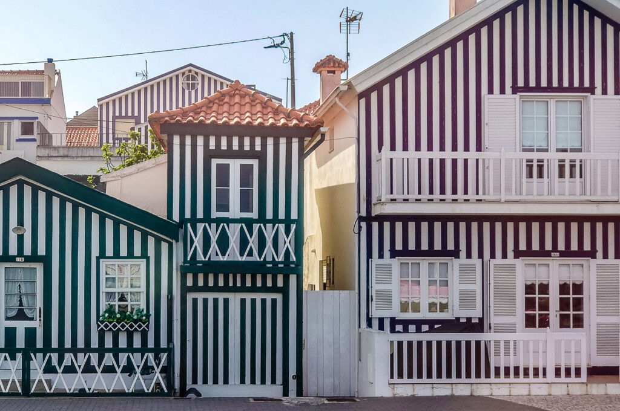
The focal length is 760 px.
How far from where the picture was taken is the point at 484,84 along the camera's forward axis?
14.9 metres

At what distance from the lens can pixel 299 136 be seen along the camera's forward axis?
14453mm

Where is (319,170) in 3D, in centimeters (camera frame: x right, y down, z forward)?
(23, -88, 1889)

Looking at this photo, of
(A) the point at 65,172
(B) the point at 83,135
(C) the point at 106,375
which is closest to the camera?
(C) the point at 106,375

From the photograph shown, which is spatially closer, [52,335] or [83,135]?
[52,335]

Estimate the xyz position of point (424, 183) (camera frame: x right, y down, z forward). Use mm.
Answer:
(2191, -422, 14594)

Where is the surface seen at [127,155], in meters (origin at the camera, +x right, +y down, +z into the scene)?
(-6.05, -1.68, 25.34)

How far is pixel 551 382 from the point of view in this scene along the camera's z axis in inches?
521

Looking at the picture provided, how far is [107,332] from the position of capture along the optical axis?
44.9 ft

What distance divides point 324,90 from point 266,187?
5.26 metres

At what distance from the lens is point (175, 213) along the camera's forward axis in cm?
1419

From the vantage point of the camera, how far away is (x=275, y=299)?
1417 centimetres

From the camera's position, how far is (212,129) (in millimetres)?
14195

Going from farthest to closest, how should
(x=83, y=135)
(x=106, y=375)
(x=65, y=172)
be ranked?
(x=83, y=135), (x=65, y=172), (x=106, y=375)

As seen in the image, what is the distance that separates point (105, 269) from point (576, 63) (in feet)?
32.4

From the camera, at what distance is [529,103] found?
15.1m

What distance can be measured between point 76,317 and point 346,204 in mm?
5686

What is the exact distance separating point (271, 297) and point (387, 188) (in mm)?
2983

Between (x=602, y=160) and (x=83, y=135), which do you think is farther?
(x=83, y=135)

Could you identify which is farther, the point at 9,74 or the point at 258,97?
the point at 9,74

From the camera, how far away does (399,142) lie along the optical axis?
14.8m

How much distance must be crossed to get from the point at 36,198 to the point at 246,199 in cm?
378

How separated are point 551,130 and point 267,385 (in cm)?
734
